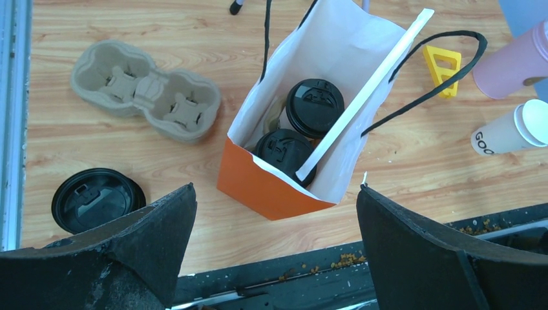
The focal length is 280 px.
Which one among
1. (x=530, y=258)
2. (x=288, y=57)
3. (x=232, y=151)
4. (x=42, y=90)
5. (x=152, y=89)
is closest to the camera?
(x=530, y=258)

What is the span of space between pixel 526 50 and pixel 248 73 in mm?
569

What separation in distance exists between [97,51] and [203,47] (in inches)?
7.20

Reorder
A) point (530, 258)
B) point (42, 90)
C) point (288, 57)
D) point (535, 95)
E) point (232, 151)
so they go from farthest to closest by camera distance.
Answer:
1. point (535, 95)
2. point (42, 90)
3. point (288, 57)
4. point (232, 151)
5. point (530, 258)

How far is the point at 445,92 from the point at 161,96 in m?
0.593

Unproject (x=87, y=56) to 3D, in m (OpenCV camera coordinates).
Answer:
(-0.282, -0.149, 0.406)

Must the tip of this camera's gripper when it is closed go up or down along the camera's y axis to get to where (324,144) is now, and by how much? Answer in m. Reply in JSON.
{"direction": "up", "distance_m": 0.033}

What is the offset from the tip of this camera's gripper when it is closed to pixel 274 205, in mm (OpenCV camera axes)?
(-4, 41, 195)

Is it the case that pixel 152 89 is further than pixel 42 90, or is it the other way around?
pixel 42 90

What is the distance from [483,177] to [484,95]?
210 millimetres

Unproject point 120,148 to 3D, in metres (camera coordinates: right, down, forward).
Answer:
(-0.260, -0.015, 0.455)

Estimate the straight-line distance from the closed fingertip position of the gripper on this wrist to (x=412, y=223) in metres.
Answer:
0.073

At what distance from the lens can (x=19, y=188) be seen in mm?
420

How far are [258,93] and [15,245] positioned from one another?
0.420m

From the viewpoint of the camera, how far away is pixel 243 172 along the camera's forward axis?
29.1 centimetres

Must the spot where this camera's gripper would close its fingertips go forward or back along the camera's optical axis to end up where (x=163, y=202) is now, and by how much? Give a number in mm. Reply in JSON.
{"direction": "back", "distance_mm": 39}

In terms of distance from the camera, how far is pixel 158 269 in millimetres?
101

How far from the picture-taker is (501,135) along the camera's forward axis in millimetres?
547

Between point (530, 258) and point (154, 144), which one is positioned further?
point (154, 144)

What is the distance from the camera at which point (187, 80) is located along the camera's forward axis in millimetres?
439

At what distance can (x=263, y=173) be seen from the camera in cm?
25.8

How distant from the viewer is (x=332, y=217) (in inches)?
19.84

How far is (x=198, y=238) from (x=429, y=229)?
1.353ft

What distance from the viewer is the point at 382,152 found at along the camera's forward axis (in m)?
0.563

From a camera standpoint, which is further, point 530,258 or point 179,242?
point 179,242

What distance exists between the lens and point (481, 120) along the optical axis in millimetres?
645

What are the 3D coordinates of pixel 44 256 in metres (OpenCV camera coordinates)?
(-0.047, 0.020, 0.055)
